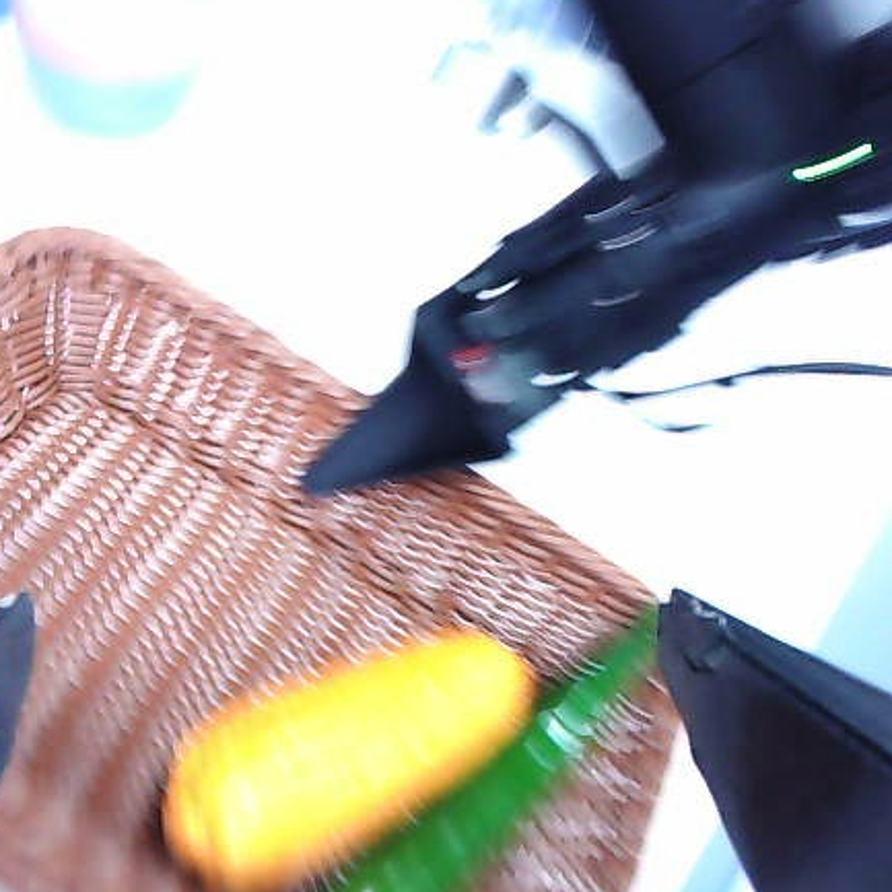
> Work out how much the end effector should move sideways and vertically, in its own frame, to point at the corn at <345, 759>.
left by 0.1 cm, down by 12.7 cm
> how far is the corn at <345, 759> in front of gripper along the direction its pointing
approx. 12.5 cm
